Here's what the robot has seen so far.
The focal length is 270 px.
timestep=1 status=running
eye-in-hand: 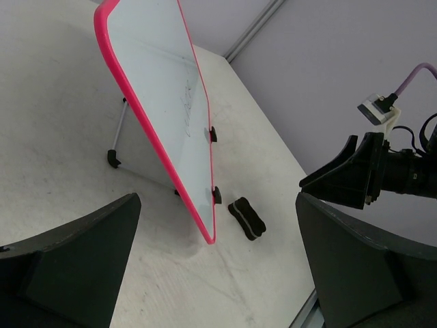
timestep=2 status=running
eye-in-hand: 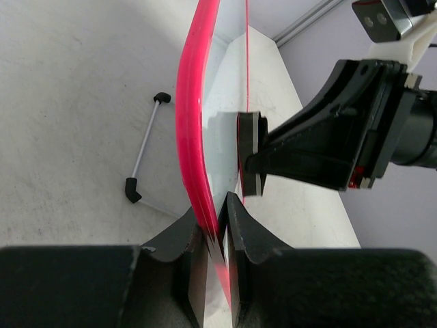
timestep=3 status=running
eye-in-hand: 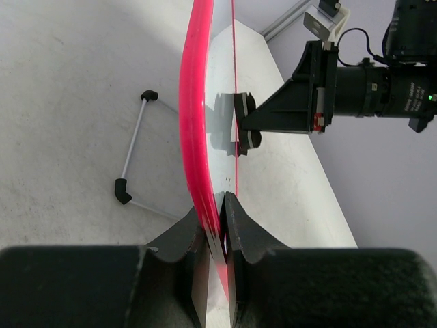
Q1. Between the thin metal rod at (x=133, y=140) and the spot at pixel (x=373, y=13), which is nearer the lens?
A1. Should be the thin metal rod at (x=133, y=140).

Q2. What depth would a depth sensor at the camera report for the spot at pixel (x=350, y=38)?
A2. Somewhere near 707 mm.

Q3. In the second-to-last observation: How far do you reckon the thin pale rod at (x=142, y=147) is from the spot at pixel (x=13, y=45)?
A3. Close to 147 mm.

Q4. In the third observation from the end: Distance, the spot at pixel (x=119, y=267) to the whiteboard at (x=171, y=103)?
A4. Just about 197 mm.

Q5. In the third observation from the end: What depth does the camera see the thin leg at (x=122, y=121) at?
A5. The camera is 407 mm from the thin leg at (x=122, y=121).

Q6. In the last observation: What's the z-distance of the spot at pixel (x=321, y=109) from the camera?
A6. The depth is 289 mm.

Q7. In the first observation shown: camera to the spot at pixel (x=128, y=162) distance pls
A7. Estimated at 368 mm.

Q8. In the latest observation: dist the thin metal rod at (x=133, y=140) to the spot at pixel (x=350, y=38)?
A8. ~681 mm

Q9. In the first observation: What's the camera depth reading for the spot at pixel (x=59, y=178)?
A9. Roughly 290 mm.

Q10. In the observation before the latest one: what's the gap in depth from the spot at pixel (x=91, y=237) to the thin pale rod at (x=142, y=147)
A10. Estimated 75 mm.

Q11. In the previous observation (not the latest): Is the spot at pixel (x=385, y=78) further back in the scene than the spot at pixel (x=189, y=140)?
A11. yes

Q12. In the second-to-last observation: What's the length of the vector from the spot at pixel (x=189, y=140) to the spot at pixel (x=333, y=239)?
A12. They're about 582 mm apart.

